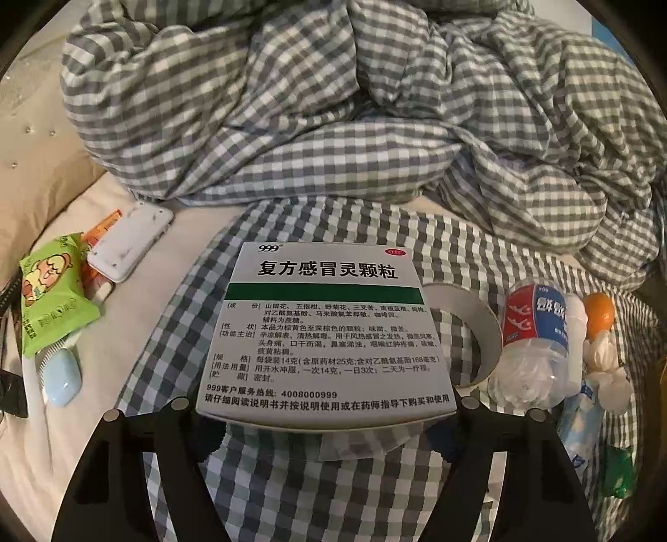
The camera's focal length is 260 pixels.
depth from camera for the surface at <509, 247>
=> From where the picture was taken, the surface at <509, 247> is about 231 mm away.
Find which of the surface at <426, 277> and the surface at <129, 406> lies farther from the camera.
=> Looking at the surface at <426, 277> and the surface at <129, 406>, the one further back is the surface at <426, 277>.
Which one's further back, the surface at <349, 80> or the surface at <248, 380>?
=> When the surface at <349, 80> and the surface at <248, 380> are compared by camera distance, the farther is the surface at <349, 80>.
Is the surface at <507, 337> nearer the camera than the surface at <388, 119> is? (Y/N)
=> Y.
